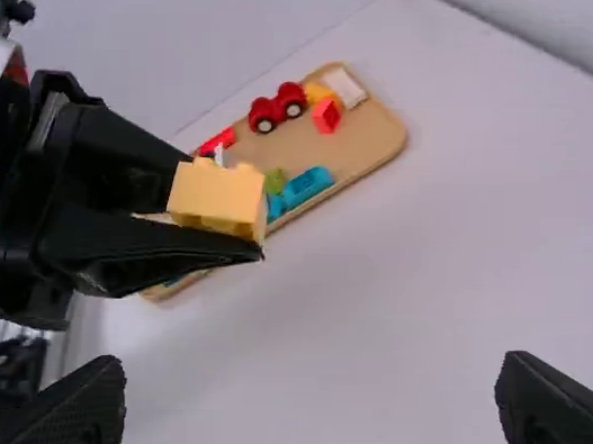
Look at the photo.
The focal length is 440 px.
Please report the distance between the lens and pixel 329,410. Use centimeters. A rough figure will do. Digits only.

35

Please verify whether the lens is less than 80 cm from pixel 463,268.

Yes

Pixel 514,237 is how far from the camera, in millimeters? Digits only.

365

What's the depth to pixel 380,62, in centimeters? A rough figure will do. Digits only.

64

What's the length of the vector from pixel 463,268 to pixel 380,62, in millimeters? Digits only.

381

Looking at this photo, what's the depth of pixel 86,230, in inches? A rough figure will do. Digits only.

6

